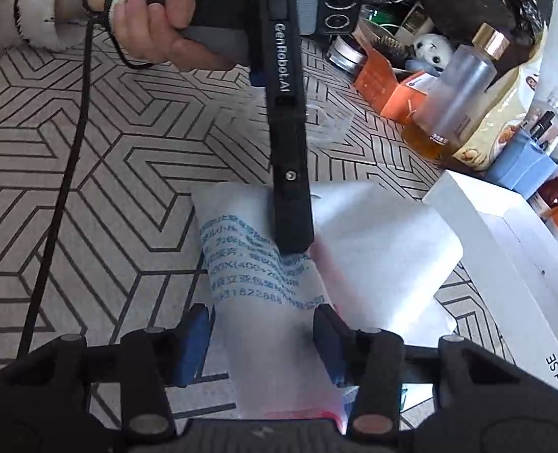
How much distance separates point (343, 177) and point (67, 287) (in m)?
0.235

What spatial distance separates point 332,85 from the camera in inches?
19.01

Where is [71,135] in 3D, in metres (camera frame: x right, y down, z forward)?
(-0.133, -0.059, 0.215)

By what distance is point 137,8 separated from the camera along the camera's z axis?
0.672 feet

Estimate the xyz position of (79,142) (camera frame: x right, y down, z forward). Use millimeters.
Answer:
(-126, -54, 215)

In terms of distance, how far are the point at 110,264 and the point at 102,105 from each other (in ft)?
0.472

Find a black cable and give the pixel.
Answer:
(65, 188)

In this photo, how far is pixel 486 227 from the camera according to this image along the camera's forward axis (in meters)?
0.287

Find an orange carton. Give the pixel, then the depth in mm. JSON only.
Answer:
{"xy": [391, 91], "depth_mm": 456}

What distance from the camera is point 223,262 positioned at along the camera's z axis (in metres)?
0.169

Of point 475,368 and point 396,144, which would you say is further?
point 396,144

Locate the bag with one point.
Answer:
[381,238]

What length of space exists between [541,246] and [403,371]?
42.3 centimetres

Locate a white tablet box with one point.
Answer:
(529, 279)

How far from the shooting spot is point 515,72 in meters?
0.347

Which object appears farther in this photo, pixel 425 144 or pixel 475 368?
pixel 425 144

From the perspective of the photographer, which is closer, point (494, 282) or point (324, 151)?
point (494, 282)

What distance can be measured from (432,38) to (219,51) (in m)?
0.376

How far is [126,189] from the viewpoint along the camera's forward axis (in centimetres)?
20.6

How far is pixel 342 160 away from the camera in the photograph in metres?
0.339

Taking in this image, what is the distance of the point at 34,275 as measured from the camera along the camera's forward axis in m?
0.146
